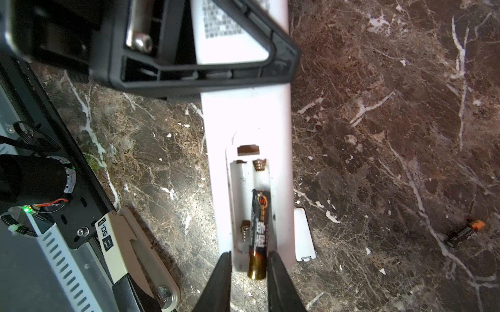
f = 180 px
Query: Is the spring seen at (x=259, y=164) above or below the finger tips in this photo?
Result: above
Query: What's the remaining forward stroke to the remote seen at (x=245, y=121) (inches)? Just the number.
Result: 1
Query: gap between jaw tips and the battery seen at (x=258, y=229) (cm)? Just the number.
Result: 2
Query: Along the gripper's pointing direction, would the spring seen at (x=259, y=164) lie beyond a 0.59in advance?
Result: yes
